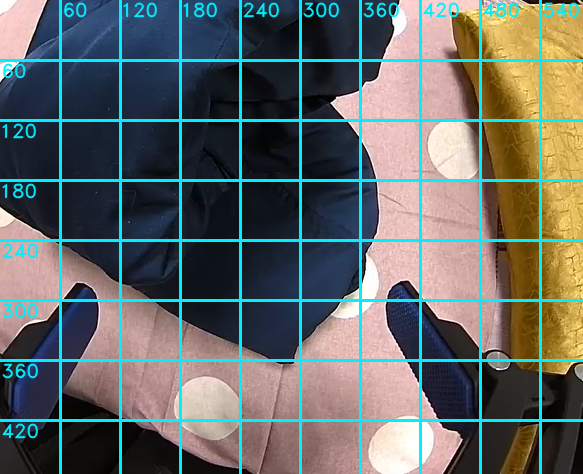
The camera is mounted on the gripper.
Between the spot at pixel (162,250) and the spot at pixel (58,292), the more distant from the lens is the spot at pixel (58,292).
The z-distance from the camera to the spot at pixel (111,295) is 33.5cm.
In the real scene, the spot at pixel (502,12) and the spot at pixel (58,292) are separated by 58.6cm, point to point.
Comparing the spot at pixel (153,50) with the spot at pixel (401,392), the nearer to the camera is the spot at pixel (153,50).
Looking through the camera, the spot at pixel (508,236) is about 30.9cm away.
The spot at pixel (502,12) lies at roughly 30.0cm from the camera.
